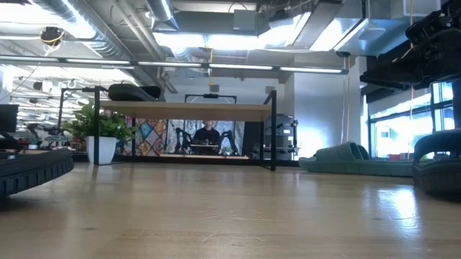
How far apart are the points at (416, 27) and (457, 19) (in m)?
0.05
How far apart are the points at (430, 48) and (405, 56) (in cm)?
4.1
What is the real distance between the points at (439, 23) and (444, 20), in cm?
0.7
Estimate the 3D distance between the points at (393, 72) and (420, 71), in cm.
3.6
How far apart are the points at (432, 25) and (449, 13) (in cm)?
2.3
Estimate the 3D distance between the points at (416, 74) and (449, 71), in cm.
5.3
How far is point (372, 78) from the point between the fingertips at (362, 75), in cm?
2.2
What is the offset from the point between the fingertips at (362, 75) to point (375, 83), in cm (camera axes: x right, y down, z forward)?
2.8, 1.3, 0.8
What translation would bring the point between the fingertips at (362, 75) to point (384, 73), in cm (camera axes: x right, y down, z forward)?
1.9, 0.3, -2.9
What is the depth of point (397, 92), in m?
0.46
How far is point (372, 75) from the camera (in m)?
0.40
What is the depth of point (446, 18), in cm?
35.3
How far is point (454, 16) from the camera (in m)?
0.35
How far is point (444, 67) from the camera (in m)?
0.31
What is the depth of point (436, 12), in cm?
36.4
